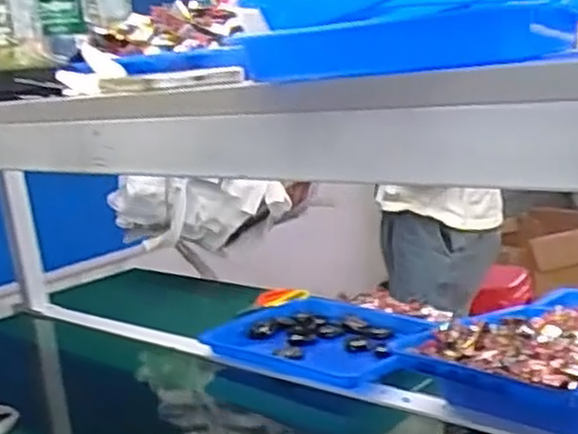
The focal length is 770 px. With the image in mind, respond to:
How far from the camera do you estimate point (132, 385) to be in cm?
165.9

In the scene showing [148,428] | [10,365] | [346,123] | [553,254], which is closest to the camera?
[346,123]

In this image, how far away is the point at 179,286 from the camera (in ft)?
5.791

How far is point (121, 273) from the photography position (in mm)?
1646

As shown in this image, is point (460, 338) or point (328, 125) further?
point (460, 338)

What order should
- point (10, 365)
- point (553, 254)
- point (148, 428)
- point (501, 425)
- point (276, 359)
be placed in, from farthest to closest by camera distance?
point (553, 254) → point (148, 428) → point (10, 365) → point (276, 359) → point (501, 425)

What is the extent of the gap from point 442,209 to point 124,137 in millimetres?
995

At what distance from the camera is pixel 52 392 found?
1540 millimetres

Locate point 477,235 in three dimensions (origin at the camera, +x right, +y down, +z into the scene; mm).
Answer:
(370, 38, 1503)

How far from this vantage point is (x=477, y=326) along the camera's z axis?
93.4cm

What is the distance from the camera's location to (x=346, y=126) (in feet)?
1.363

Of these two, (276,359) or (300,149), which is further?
(276,359)

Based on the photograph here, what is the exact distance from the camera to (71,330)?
1.542 meters

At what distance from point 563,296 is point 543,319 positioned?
0.505ft

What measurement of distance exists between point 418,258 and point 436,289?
0.250ft

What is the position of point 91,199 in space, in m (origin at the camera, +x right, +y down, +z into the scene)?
(-0.394, -0.032, 1.562)

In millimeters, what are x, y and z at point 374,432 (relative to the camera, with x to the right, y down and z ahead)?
(115, 288, 1004)

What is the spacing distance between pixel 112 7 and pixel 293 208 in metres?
0.580

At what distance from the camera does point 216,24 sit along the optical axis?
680 mm

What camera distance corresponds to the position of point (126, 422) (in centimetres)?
165.5

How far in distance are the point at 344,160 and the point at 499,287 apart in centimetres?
183.3

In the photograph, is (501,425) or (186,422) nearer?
(501,425)

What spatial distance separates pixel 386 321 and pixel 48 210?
2.336ft
